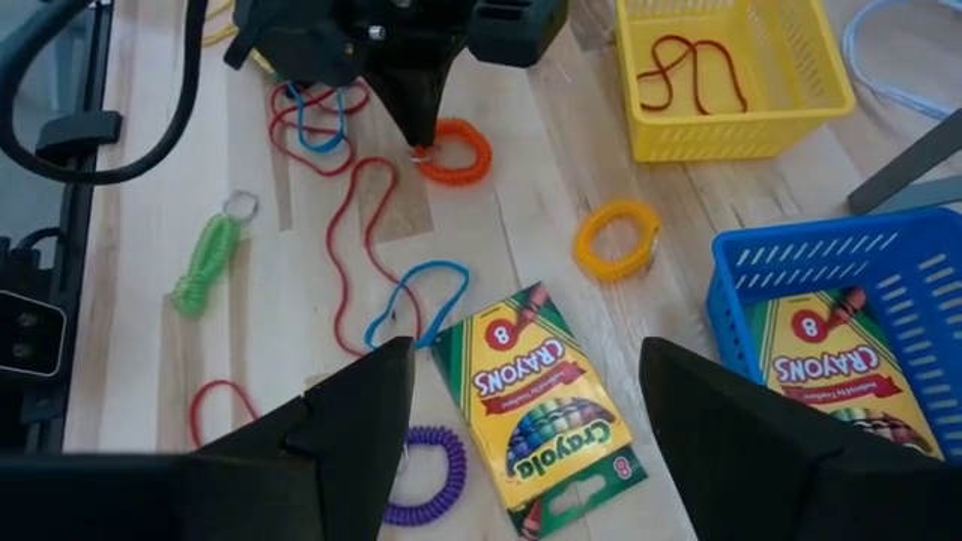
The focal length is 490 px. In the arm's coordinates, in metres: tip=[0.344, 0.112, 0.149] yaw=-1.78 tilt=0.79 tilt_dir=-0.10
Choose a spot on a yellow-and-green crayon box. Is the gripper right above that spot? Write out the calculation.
Yellow-and-green crayon box: at (544, 404)
Spot straight below the gripper: (531, 433)
Offset right in the image ≈ 0.007 m
Offset up in the image ≈ 0.015 m
Image right, in the arm's axes = (cos(yaw), sin(yaw)) = (cos(-1.78), sin(-1.78)) = (-0.208, -0.978)
Image up, in the arm's axes = (-sin(yaw), cos(yaw)) = (0.978, -0.208)
Move = offset right × image right + offset up × image up = 0.007 × (-0.208, -0.978) + 0.015 × (0.978, -0.208) = (0.013, -0.010) m
New position = tip + move = (0.344, 0.112) + (0.013, -0.010) = (0.357, 0.102) m
Length of the move = √(0.013² + (-0.010)²) = 0.016 m
Lined up (within 0.02 m)? 0.016 < 0.02, so yes
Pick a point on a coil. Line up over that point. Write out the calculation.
Coil: at (457, 154)
Spot straight below the gripper: (531, 433)
Offset right in the image ≈ -0.044 m
Offset up in the image ≈ 0.182 m
Image right, in the arm's axes = (cos(yaw), sin(yaw)) = (cos(-1.78), sin(-1.78)) = (-0.208, -0.978)
Image up, in the arm's axes = (-sin(yaw), cos(yaw)) = (0.978, -0.208)
Move = offset right × image right + offset up × image up = -0.044 × (-0.208, -0.978) + 0.182 × (0.978, -0.208) = (0.187, 0.005) m
New position = tip + move = (0.344, 0.112) + (0.187, 0.005) = (0.531, 0.117) m
Length of the move = √(0.187² + 0.005²) = 0.187 m
Already lined up (within 0.02 m)? 0.187 ≥ 0.02, so no
